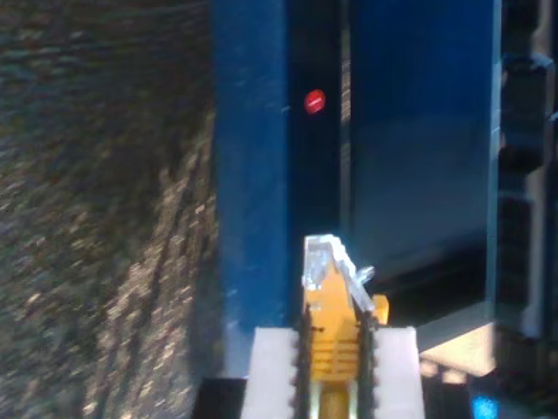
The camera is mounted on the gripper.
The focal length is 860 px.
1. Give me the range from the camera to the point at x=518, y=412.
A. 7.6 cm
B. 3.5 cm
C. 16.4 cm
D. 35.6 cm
D. 35.6 cm
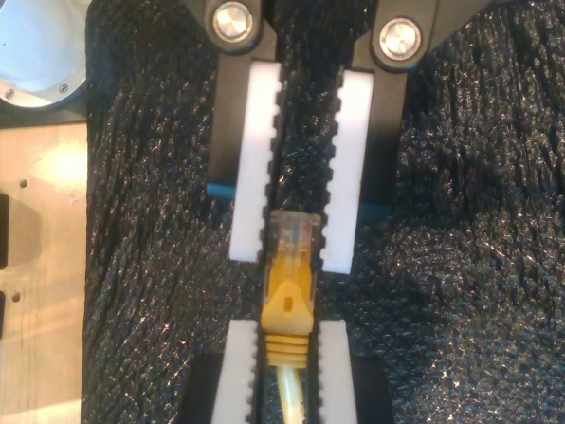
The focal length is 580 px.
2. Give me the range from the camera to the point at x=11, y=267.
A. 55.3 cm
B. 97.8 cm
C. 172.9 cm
A. 55.3 cm
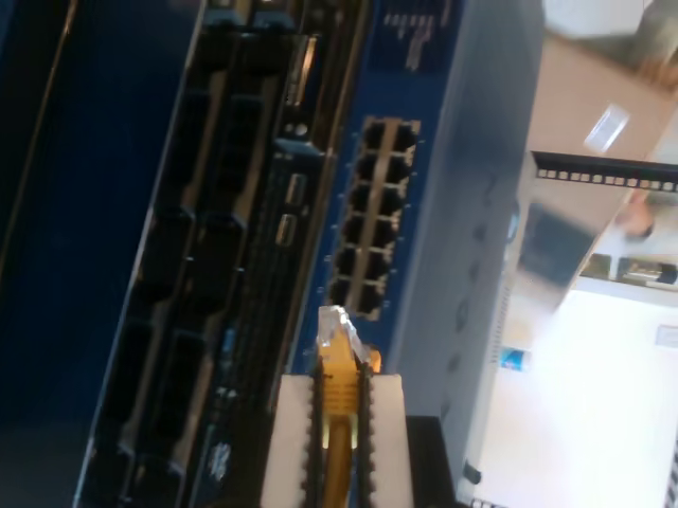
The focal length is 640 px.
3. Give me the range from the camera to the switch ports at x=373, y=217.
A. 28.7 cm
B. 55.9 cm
A. 28.7 cm
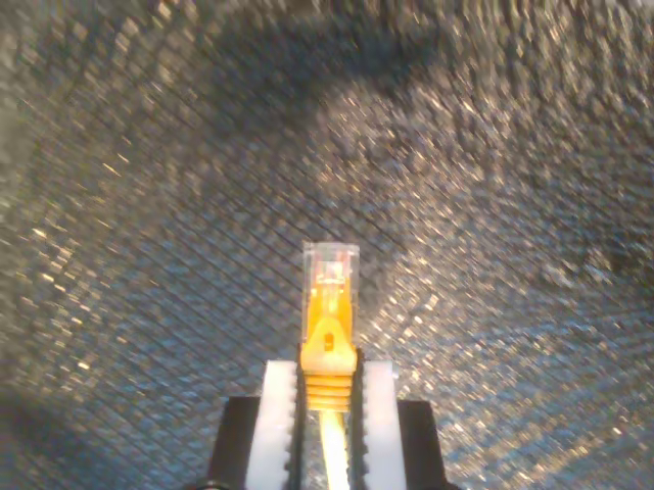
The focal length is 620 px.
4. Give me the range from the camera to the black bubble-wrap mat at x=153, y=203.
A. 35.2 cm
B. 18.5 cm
A. 35.2 cm
